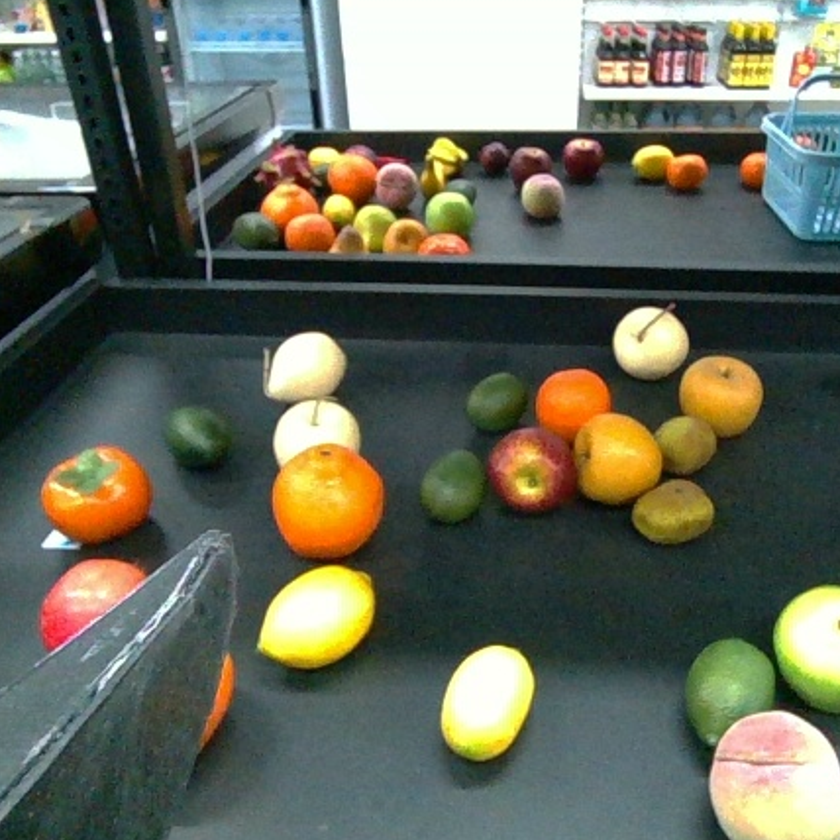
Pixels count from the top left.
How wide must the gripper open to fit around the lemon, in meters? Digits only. 0.075
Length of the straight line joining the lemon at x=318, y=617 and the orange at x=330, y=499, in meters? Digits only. 0.113
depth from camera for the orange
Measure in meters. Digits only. 0.660
